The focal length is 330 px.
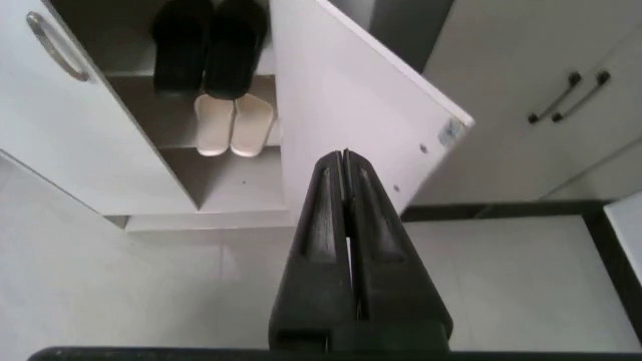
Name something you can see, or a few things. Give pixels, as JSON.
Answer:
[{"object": "open door", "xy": [350, 110]}]

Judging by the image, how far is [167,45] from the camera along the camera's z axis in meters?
0.566

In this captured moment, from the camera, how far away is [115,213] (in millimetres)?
913
